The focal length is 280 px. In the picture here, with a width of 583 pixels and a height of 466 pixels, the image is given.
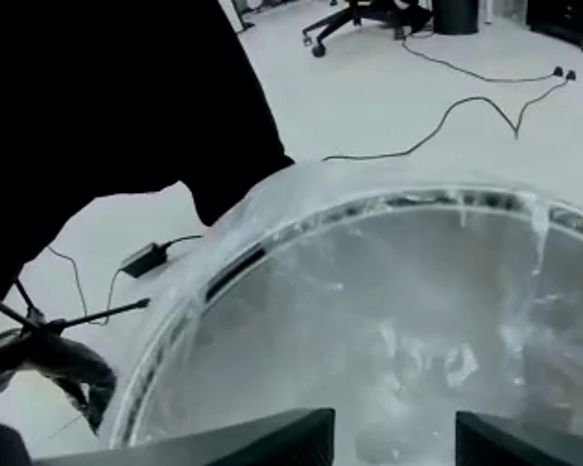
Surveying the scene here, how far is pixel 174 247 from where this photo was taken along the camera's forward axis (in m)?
0.735

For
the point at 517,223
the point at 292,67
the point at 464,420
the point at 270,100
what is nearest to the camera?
the point at 464,420

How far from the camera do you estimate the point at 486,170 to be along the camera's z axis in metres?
0.466

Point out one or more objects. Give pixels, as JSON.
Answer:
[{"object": "trash bag", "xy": [559, 302]}]

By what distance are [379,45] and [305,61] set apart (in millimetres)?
375

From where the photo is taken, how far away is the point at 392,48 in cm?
112.9

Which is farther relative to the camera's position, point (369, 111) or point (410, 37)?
point (410, 37)

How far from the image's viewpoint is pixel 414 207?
4.33 inches

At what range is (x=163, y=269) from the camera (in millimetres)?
702

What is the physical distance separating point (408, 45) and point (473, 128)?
0.824 m

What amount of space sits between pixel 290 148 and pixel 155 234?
17.43 inches

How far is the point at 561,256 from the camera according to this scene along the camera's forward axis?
75 millimetres

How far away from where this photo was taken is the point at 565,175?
37.5 cm

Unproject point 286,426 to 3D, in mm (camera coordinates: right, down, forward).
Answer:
(-5, 58, 76)

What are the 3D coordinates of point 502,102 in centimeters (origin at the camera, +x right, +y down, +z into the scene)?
(53.9, -39.3, 59.6)

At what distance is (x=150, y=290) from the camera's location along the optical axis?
67.9 centimetres

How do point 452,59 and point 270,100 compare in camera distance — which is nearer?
point 452,59

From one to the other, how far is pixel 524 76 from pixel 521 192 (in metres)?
0.996
